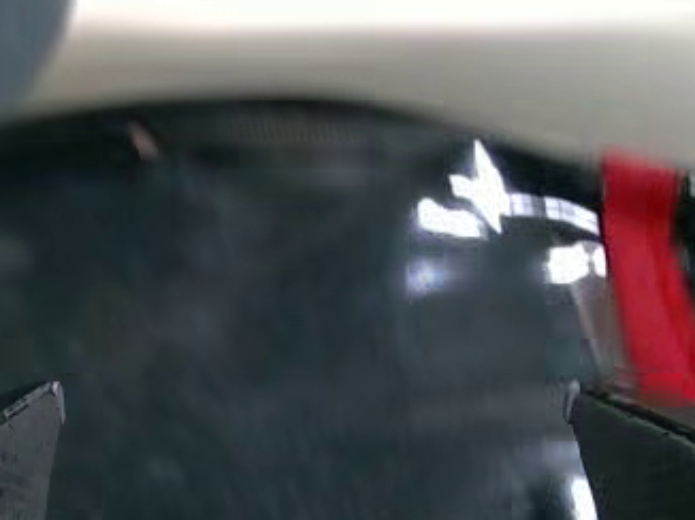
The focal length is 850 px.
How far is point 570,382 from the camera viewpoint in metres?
0.128

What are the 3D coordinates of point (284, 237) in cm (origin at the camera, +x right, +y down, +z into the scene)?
(-1.1, -0.4, 15.2)

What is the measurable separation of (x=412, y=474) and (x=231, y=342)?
0.037 m

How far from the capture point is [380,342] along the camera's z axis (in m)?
0.134

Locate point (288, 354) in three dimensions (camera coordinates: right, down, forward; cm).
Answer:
(-0.9, 1.5, 13.2)

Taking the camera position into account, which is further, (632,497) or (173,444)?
(173,444)

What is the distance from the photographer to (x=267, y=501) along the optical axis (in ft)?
0.366

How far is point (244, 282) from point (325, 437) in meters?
0.035

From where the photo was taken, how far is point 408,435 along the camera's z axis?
120 mm

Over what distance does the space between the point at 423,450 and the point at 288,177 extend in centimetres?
6.5

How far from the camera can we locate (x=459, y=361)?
132 mm

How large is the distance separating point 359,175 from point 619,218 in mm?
46

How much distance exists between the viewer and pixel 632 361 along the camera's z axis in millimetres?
133

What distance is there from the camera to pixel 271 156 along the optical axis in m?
0.166

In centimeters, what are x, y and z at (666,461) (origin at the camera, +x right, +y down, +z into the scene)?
(3.0, 1.9, 8.2)

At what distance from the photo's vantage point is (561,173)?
0.528ft

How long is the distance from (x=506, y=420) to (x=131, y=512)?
0.054m

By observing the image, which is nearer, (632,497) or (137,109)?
(632,497)

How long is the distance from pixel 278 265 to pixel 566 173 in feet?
0.183

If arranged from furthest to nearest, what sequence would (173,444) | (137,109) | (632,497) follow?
1. (137,109)
2. (173,444)
3. (632,497)

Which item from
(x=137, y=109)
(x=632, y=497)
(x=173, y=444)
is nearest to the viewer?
(x=632, y=497)

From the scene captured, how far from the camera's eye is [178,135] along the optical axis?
0.169 meters
